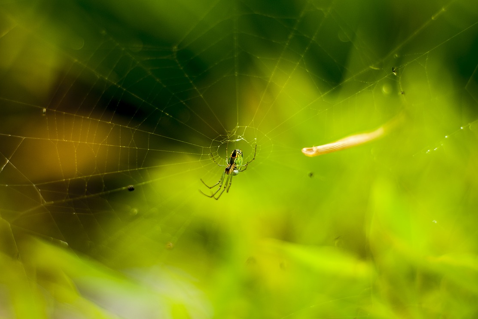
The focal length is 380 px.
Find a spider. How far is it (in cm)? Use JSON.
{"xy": [229, 171], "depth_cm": 9.5}
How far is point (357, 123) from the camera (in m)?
0.066
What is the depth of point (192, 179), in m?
0.078
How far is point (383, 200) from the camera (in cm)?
5.8
